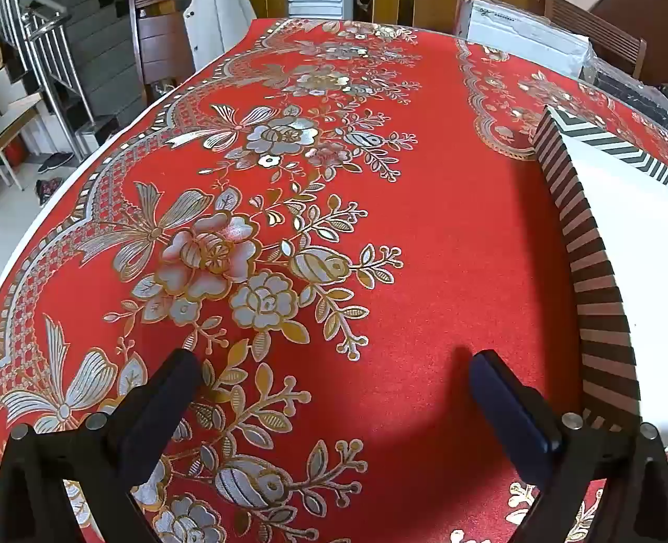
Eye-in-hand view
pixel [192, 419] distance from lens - 10.1 centimeters
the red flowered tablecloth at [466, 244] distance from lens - 14.8 centimeters
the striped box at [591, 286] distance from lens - 10.8 centimeters
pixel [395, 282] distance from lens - 13.6 centimeters
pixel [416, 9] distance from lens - 66.3 centimeters
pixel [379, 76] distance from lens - 26.4 centimeters
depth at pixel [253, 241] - 14.8 centimeters
